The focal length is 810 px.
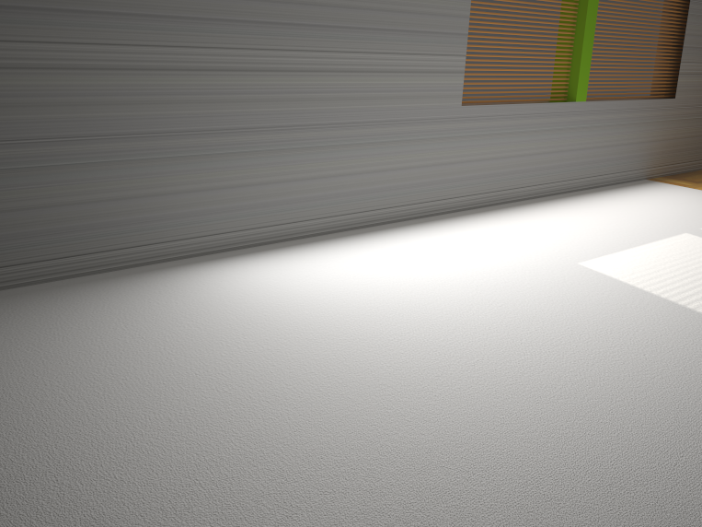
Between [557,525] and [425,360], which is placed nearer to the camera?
[557,525]

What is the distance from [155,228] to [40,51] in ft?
2.97

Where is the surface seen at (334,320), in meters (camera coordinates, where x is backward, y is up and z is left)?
(-3.14, -0.22, 0.06)

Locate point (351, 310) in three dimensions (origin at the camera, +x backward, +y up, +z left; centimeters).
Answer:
(-325, -19, 0)

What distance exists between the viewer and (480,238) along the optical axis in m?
4.50

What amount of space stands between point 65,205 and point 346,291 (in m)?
1.21

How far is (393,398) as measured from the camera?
2.52 m

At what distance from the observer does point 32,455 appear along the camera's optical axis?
6.86 feet

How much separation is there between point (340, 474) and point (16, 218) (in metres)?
1.84

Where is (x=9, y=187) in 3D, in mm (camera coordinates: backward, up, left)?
(-3150, 295, 1320)

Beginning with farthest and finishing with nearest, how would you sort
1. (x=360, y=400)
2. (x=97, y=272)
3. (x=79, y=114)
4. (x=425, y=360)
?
(x=97, y=272) > (x=79, y=114) > (x=425, y=360) > (x=360, y=400)

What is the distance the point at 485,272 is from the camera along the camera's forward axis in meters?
3.87

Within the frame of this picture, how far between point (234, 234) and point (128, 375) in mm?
1470

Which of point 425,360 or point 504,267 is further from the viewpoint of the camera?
point 504,267

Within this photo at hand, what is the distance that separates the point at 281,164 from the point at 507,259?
123 centimetres

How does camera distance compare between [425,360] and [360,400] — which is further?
[425,360]

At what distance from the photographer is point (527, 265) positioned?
4.02 m

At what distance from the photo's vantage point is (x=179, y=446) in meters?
2.18

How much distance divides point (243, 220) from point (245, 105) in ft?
1.83

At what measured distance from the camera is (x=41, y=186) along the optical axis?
324 cm

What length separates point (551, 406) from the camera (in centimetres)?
253

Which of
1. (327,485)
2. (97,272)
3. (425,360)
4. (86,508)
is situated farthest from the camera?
(97,272)

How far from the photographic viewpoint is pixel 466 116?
4.92 meters
